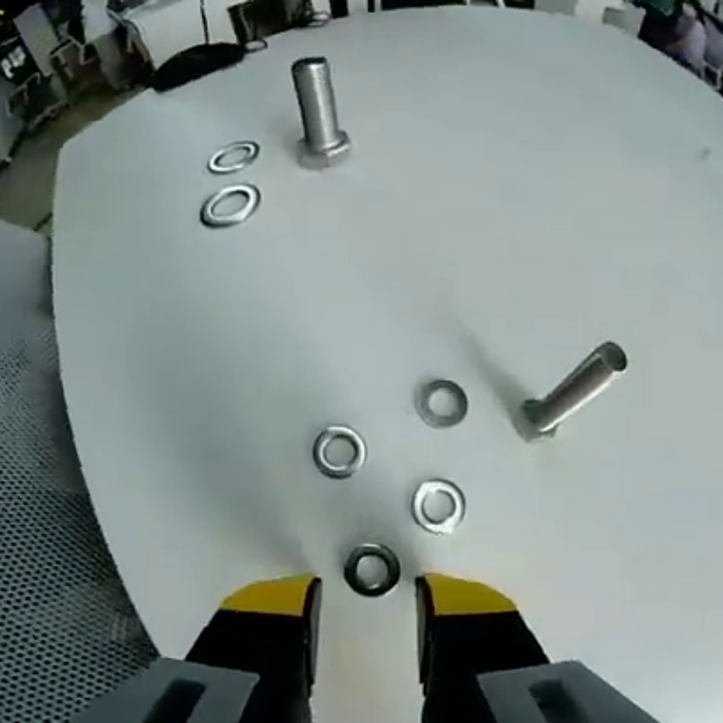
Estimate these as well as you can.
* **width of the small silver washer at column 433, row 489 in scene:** 2 cm
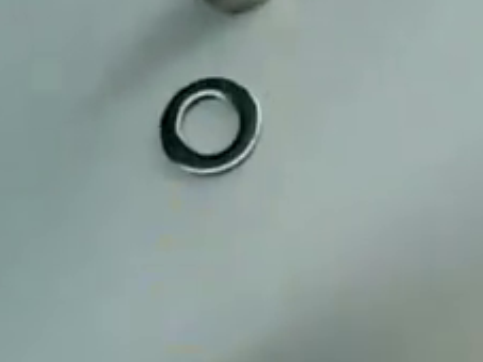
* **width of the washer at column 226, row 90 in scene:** 4 cm
